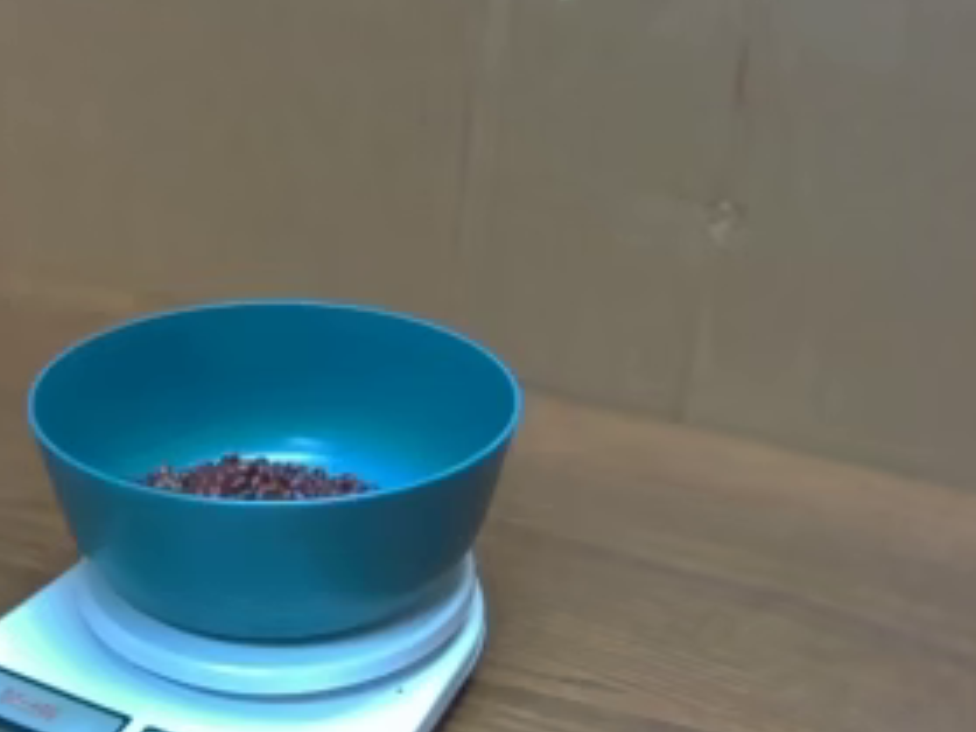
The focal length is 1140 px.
the blue bowl camera depth = 467 millimetres.
object width the blue bowl = 136 millimetres.
